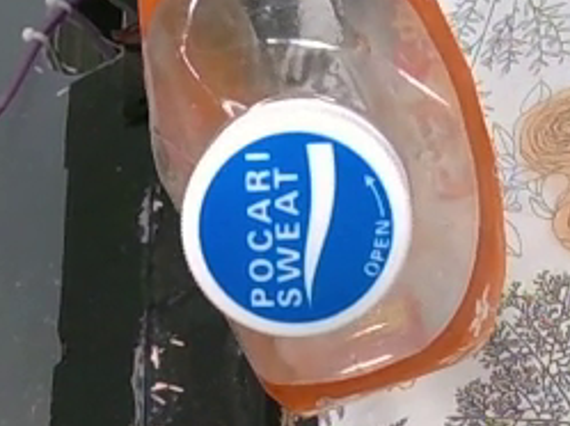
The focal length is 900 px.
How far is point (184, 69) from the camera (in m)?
0.151
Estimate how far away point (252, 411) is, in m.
0.388
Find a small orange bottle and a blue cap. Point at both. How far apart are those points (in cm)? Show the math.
Small orange bottle: at (323, 150), depth: about 11.0 cm
Blue cap: at (298, 202), depth: about 11.2 cm
Difference across the image: about 0.7 cm
Depth difference = 11.2 - 11.0 = 0.2 cm
Straight-line distance = sqrt(difference across the image^2 + depth difference^2) = sqrt(0.7^2 + 0.2^2) = 0.7 cm
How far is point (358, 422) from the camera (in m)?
0.352
